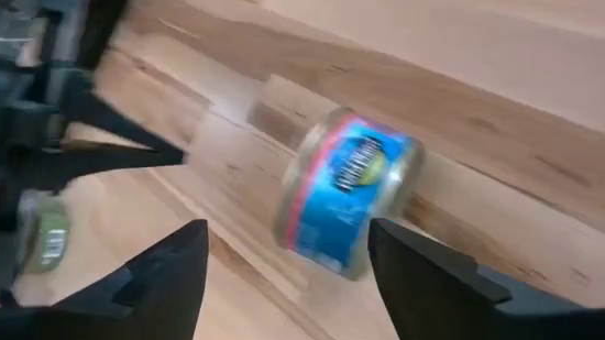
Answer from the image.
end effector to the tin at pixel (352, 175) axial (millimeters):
53
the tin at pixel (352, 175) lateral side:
right
